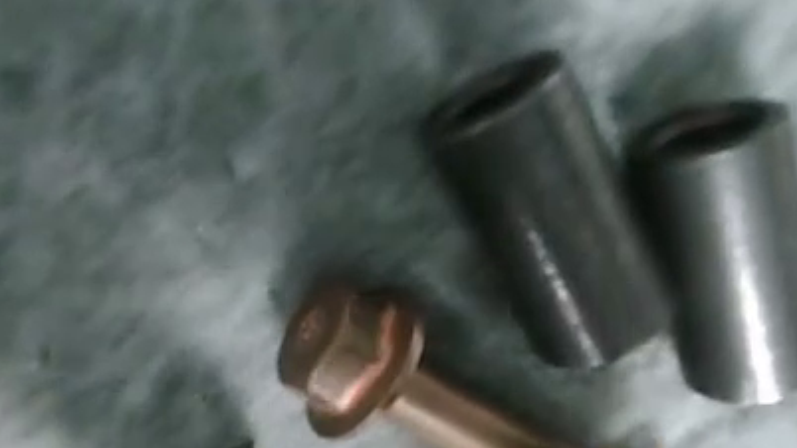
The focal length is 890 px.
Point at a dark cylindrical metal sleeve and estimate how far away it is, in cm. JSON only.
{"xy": [516, 147], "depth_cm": 10.0}
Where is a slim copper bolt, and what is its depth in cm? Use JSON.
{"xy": [349, 345], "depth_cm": 10.8}
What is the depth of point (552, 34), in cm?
10.9
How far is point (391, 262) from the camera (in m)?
0.115
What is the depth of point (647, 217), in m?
0.113
